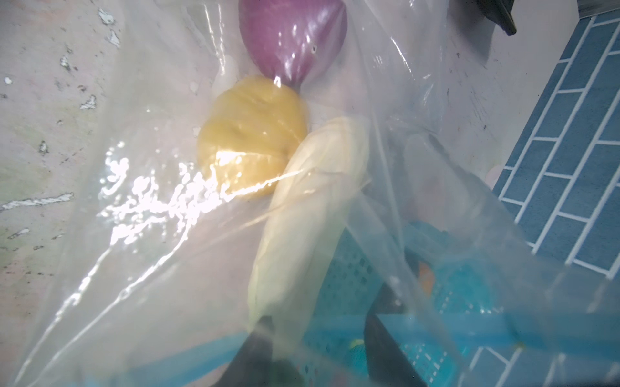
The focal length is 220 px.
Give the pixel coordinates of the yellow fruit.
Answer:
[251, 134]

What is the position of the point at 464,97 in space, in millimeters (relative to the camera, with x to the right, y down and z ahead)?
(214, -142, 313)

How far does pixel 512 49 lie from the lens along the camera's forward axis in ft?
1.097

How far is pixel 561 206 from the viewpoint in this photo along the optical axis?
374mm

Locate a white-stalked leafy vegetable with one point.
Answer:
(302, 218)

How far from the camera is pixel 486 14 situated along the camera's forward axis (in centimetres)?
27.2

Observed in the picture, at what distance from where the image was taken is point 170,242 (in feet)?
0.608

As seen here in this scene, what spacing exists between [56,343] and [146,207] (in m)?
0.119

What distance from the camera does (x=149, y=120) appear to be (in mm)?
158

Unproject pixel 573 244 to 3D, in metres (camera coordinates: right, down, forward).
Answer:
(0.414, 0.062, 0.350)

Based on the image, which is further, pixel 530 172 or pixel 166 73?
pixel 530 172

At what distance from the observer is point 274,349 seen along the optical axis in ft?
0.545

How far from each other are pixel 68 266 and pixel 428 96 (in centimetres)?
38.6

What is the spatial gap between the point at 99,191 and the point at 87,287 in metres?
0.073

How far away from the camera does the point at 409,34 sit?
0.239 metres

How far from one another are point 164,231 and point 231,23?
162 millimetres

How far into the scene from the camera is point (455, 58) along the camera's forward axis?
28.3cm

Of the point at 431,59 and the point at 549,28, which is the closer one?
the point at 431,59

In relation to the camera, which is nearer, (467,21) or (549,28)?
(467,21)
